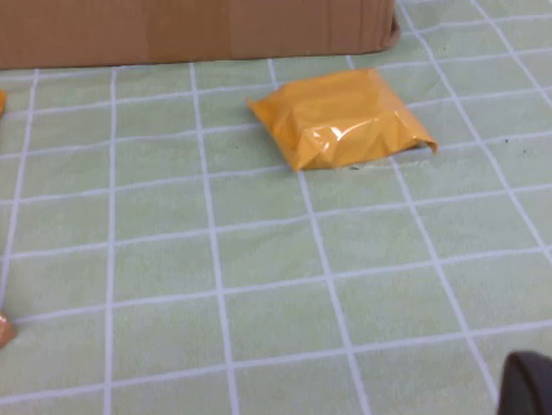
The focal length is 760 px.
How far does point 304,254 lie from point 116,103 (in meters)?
0.165

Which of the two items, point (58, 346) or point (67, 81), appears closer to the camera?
point (58, 346)

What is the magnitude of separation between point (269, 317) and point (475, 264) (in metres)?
0.094

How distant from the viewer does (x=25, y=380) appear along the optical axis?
0.979 feet

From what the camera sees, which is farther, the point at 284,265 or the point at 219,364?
the point at 284,265

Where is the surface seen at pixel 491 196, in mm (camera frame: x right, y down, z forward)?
(103, -5, 371)

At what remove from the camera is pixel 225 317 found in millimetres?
319

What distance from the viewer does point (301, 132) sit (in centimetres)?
37.4

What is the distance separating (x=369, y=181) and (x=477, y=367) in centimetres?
11.6

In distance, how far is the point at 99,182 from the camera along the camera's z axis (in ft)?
1.274

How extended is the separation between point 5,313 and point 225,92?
0.187m

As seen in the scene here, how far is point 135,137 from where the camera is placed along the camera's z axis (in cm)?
41.6

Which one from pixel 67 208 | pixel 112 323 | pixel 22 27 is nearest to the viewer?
pixel 112 323

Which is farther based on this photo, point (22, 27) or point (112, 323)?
point (22, 27)

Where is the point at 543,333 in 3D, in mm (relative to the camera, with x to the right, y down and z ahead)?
(106, 50, 310)

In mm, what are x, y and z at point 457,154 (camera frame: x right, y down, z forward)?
(93, -28, 397)

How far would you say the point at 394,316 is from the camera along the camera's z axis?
31.7 cm

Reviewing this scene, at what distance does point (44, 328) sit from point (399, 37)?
283 mm

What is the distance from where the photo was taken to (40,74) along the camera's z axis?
1.535ft

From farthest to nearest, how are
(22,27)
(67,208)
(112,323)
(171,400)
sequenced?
1. (22,27)
2. (67,208)
3. (112,323)
4. (171,400)

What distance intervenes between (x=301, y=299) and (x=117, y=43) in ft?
0.727

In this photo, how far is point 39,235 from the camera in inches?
14.18

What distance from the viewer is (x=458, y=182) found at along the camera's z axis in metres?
0.380
